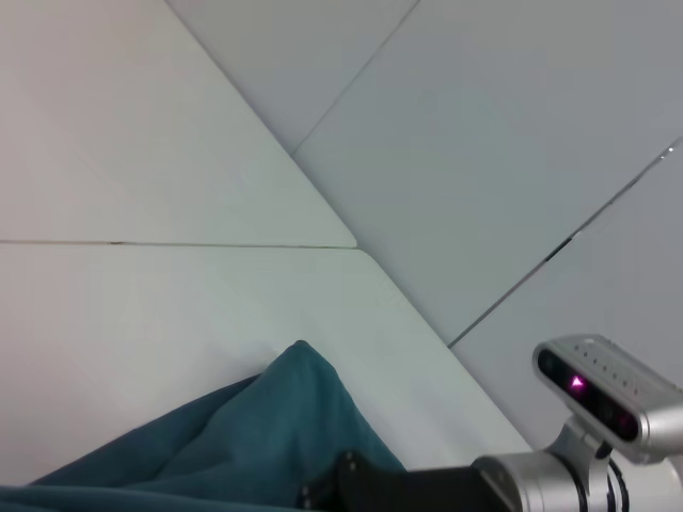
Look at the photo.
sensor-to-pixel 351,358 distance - 67 cm
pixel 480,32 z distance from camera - 86 cm
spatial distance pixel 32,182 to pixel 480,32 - 60 cm
